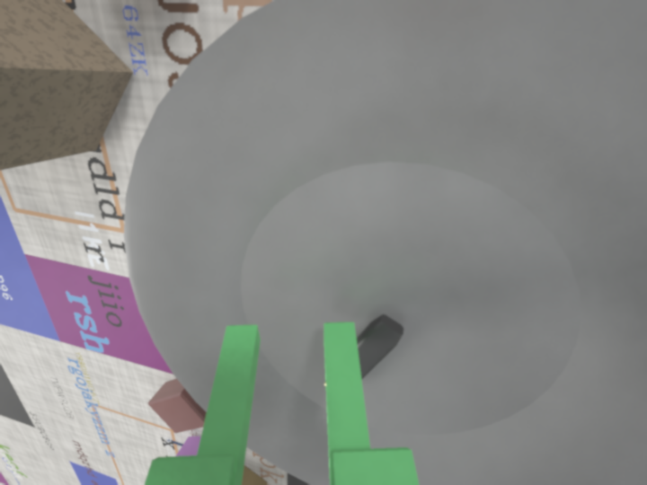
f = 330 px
Does the gap between the lens and the block at pixel [177, 408] exceed 10 centimetres? (Y/N)
Y
I'm wondering how far the spot at pixel [101, 423] is from the plate at pixel [417, 223]. (in cm) Leave out the unit.
28
the camera and the plug at pixel [377, 342] less than 20 centimetres apart? (Y/N)
Y
